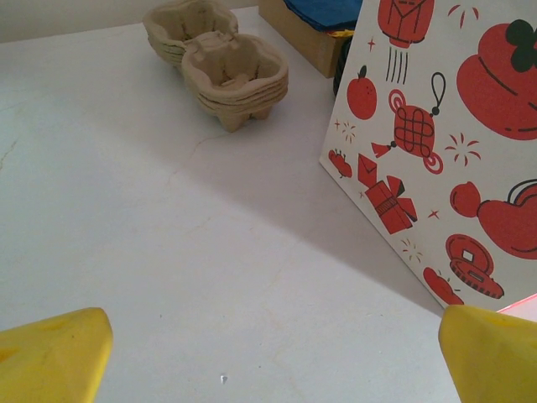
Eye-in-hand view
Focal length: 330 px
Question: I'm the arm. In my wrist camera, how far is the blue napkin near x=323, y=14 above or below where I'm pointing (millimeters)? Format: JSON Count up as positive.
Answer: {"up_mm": 106}

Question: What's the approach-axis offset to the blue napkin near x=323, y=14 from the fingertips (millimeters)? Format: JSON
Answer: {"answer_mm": 418}

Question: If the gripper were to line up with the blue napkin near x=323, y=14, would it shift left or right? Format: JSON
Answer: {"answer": "right"}

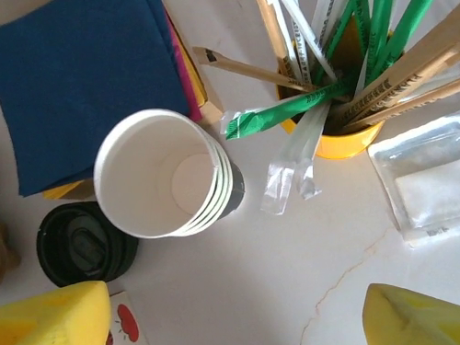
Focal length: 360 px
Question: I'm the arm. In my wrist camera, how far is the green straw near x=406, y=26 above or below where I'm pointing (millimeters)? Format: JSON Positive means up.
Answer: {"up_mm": 52}

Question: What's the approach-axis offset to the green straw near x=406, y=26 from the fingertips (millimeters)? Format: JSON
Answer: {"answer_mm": 180}

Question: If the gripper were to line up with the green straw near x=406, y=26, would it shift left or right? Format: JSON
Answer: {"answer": "right"}

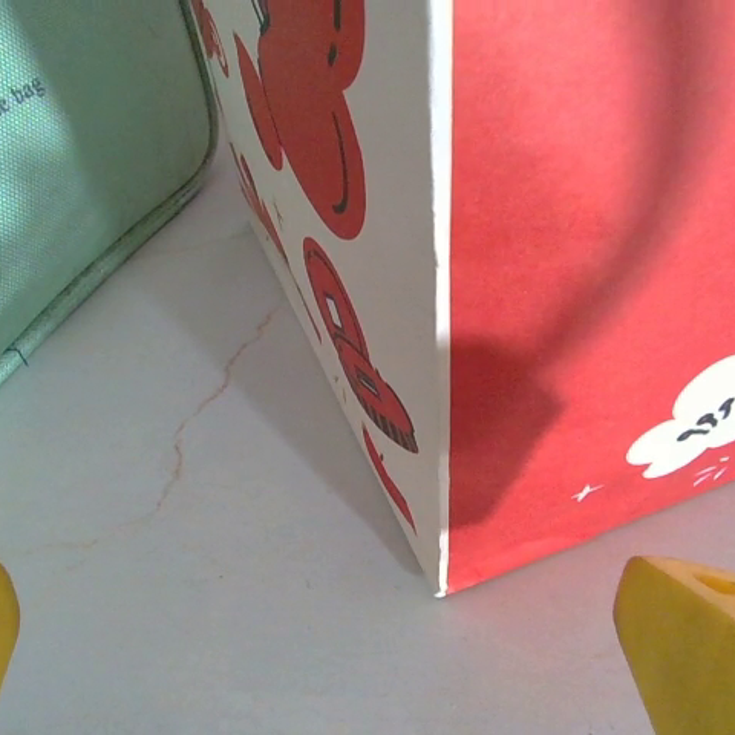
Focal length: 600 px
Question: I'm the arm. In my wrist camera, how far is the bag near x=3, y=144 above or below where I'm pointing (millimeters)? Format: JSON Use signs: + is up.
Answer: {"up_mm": 51}

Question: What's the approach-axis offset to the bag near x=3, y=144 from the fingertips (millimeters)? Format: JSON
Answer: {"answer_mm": 161}

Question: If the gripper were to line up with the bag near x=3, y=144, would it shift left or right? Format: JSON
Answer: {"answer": "left"}

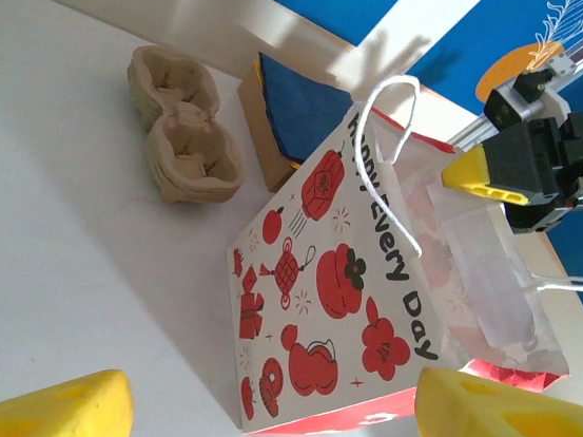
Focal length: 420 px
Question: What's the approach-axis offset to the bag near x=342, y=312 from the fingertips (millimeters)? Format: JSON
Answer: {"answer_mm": 181}

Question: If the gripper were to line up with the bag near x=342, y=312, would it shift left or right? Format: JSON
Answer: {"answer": "right"}

